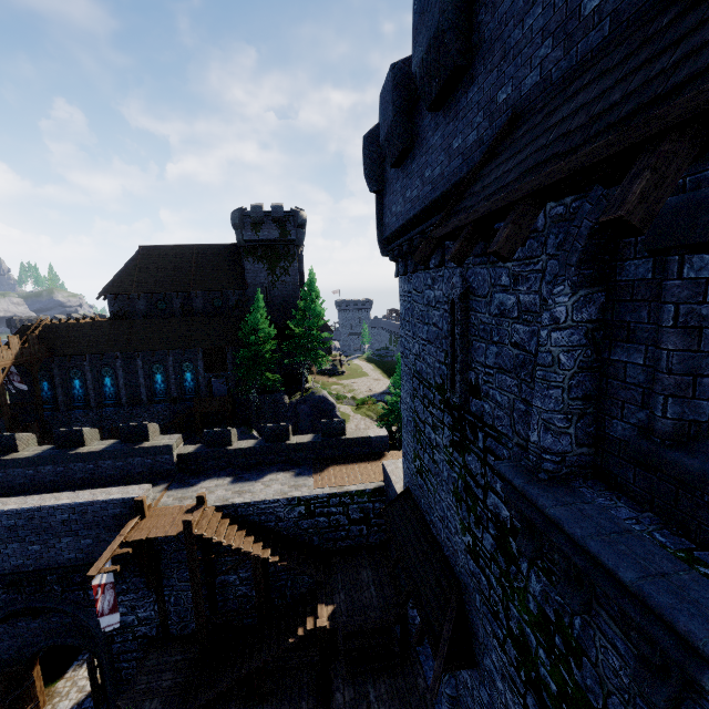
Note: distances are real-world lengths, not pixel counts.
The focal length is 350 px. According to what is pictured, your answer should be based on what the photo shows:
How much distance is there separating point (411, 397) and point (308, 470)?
8901mm

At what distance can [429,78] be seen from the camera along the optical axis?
20.4 ft

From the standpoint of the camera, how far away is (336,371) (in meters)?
78.8

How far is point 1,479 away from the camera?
16719 mm

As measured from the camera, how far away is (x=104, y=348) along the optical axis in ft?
119

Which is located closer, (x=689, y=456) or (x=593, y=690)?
(x=689, y=456)

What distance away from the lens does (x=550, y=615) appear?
5031 millimetres

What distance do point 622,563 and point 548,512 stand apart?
2.77ft

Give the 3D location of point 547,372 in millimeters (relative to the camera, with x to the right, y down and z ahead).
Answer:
(2439, 231, 4473)

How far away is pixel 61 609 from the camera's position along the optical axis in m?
14.6

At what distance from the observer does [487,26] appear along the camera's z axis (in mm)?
4973

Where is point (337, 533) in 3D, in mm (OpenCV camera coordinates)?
(-775, 8075, 16000)

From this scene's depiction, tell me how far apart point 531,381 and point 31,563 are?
1925 centimetres

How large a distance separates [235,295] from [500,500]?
38.7 meters

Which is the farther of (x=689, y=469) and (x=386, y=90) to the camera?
(x=386, y=90)

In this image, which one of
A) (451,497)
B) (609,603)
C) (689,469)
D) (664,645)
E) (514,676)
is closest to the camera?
(664,645)

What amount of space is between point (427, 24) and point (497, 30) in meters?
1.67

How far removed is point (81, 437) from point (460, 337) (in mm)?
19266

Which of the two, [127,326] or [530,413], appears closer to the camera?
[530,413]

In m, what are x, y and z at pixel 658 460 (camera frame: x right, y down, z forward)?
(3.09, 1.08, 3.60)

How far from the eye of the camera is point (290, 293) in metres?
41.2

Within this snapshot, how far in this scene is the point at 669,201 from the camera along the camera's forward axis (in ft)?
11.0

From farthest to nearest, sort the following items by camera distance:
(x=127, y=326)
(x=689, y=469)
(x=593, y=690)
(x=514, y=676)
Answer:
(x=127, y=326) → (x=514, y=676) → (x=593, y=690) → (x=689, y=469)
